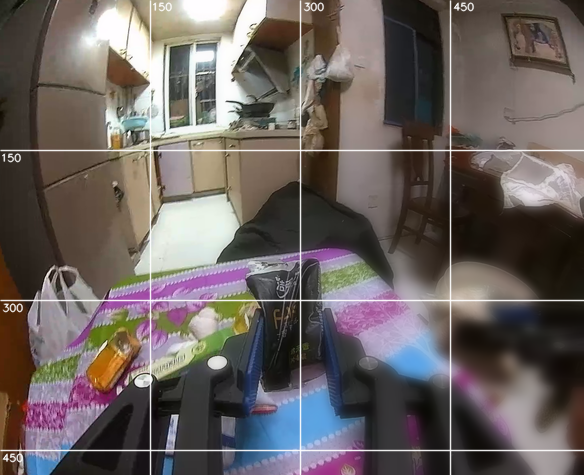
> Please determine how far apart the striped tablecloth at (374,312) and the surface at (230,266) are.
318 mm
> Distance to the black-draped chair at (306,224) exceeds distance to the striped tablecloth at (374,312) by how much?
905 mm
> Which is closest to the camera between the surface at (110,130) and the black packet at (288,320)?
the black packet at (288,320)
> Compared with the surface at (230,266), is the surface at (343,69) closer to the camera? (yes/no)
no
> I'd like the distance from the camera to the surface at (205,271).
511 mm
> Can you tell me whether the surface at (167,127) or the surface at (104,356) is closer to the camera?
the surface at (104,356)
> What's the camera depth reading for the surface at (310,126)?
1448 mm
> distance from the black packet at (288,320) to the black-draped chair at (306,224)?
1198 mm
